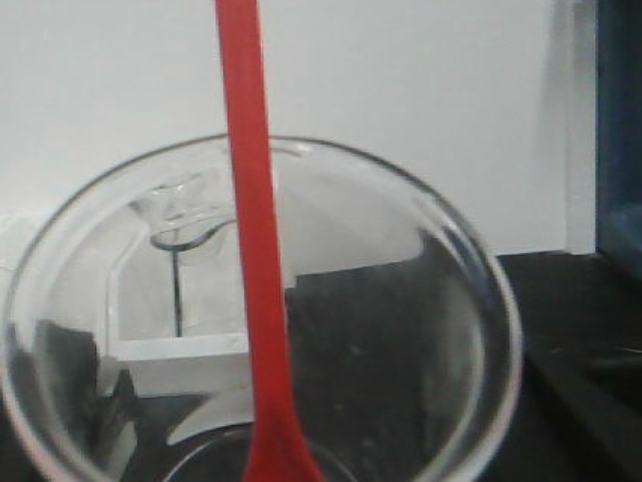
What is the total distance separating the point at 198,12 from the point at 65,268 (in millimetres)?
678

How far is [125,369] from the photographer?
0.383 ft

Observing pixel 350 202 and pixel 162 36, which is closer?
pixel 350 202

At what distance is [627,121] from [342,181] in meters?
0.695

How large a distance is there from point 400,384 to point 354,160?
34 millimetres

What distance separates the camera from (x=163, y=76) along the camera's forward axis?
0.762m

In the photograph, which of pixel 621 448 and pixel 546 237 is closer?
pixel 621 448

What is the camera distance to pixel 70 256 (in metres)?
0.107

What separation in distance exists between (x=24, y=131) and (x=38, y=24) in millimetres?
119

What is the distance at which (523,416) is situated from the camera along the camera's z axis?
0.095 metres

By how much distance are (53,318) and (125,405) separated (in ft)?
0.064

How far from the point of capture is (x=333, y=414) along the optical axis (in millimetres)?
117

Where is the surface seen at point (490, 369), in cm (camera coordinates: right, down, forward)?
(2.0, 1.6, 9.5)

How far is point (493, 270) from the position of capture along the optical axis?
0.104 m

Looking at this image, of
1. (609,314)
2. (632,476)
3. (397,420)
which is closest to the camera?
(632,476)

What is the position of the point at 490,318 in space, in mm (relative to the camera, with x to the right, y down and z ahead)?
(22, 10, 100)

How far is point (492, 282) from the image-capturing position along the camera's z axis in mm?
102

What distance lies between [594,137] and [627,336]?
0.676ft

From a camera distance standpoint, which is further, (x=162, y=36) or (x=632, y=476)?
(x=162, y=36)

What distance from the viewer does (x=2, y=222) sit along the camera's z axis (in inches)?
32.18

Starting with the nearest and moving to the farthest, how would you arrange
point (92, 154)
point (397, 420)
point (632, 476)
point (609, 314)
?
point (632, 476), point (397, 420), point (609, 314), point (92, 154)

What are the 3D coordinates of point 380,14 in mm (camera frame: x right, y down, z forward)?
(59, -225, 734)

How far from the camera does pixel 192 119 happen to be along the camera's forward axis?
0.780 m
